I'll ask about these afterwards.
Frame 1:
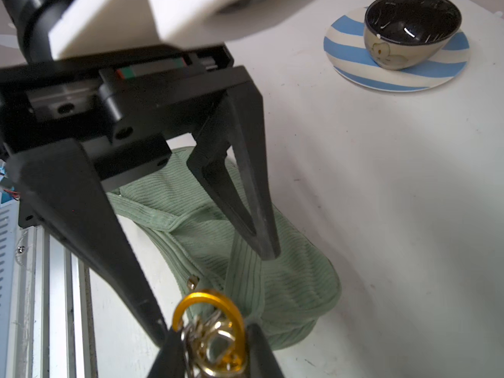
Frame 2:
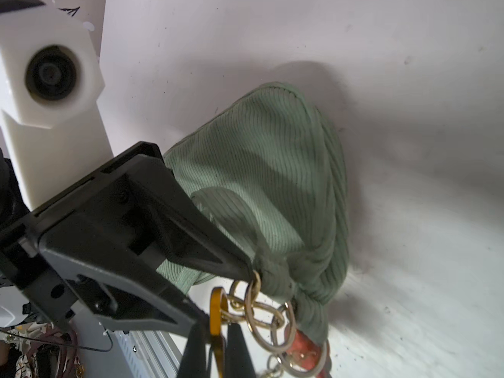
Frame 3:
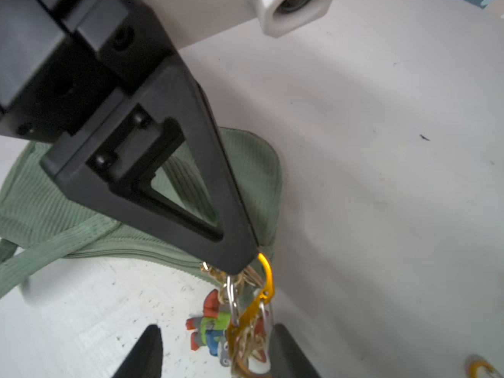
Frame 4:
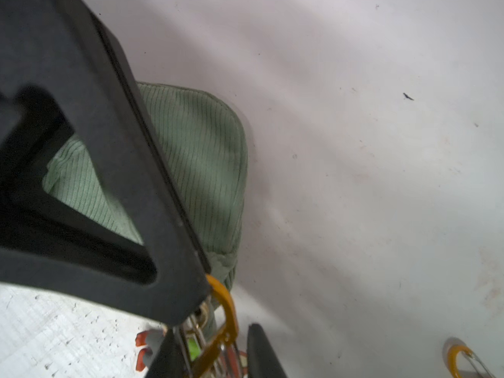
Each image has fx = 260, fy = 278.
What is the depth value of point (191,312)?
6.6 cm
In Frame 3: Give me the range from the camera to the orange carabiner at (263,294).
11.7 cm
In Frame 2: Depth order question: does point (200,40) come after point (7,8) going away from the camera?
yes
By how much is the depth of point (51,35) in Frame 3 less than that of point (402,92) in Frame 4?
20.4 cm
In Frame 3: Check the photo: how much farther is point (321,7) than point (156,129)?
2.2 cm
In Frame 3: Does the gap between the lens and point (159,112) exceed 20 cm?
no
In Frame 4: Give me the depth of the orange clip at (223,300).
8.1 cm
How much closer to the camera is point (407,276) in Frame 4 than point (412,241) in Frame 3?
4.3 cm
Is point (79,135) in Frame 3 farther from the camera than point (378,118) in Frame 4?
no
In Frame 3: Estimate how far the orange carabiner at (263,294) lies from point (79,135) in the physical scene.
9.7 cm
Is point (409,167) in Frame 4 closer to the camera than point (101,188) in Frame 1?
no
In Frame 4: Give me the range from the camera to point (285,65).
24.9 cm
